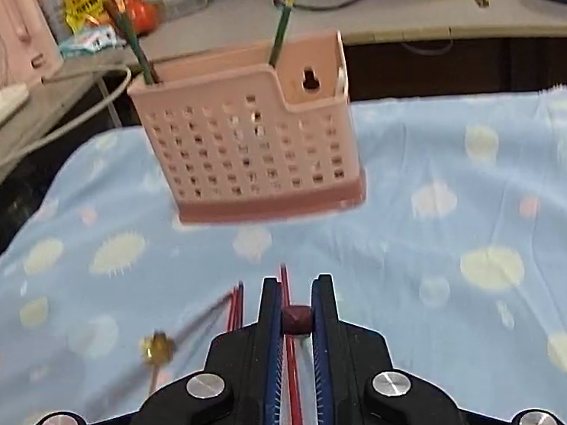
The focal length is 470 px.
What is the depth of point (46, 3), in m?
0.924
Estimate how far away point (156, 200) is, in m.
0.508
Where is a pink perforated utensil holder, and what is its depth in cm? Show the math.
Position in the image: (251, 141)
Edges: (232, 48), (260, 220)
Size in the image = sqrt((260 - 232)^2 + (220 - 48)^2) = 174 px
True size ≈ 16.2 cm
Distance = focal length * true size / size in the image = 470 * 16.2 / 174 = 43.8 cm
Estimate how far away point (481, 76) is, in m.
0.821
